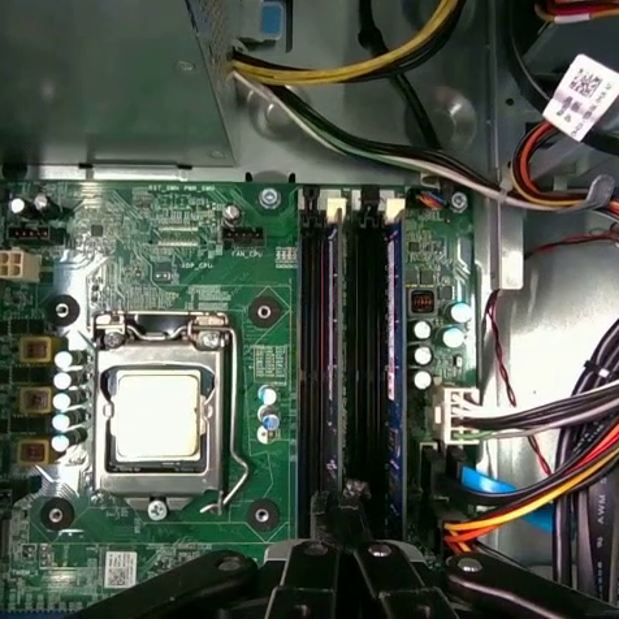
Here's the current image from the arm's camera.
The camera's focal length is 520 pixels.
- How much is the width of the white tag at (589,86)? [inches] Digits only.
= 0.5
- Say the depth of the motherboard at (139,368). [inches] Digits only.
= 7.4
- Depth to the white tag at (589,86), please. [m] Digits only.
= 0.125
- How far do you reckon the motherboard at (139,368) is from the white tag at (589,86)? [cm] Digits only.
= 16.2
